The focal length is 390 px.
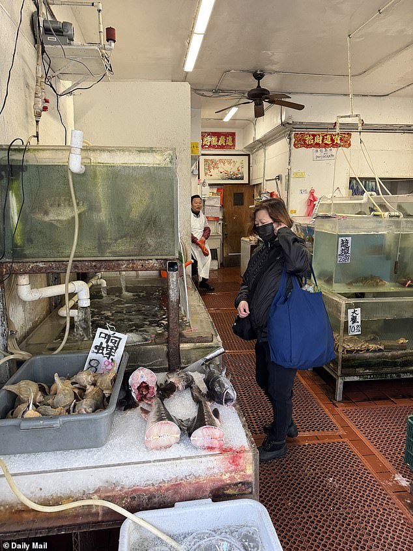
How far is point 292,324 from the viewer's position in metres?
2.19

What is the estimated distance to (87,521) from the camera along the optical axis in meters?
1.22

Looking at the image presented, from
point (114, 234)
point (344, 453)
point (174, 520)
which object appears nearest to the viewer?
point (174, 520)

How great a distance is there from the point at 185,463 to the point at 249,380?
2364 mm

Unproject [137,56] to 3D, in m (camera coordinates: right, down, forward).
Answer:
(-0.94, -3.00, 5.31)

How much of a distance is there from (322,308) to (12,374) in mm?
1692

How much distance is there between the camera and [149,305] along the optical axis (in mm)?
2801

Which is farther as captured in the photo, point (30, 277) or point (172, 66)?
point (172, 66)

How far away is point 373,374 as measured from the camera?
3.34 metres

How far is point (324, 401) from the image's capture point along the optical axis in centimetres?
321

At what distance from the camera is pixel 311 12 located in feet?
13.1

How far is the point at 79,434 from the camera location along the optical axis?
4.17ft

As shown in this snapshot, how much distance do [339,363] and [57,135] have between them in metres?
2.86

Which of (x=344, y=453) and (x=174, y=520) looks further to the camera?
(x=344, y=453)

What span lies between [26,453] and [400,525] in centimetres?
182

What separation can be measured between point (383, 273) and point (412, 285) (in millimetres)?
281

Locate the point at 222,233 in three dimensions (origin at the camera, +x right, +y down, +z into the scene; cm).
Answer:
(41, -109, 999)

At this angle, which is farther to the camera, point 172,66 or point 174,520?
point 172,66

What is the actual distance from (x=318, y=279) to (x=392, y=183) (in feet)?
14.8

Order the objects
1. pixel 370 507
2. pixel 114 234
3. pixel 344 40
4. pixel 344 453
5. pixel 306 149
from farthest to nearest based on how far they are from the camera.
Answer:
pixel 306 149, pixel 344 40, pixel 344 453, pixel 370 507, pixel 114 234

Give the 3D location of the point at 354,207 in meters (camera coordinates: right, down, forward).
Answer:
(1.77, -0.82, 4.64)

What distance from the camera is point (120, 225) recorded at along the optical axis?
5.68 feet

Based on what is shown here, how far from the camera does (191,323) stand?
2.37 m
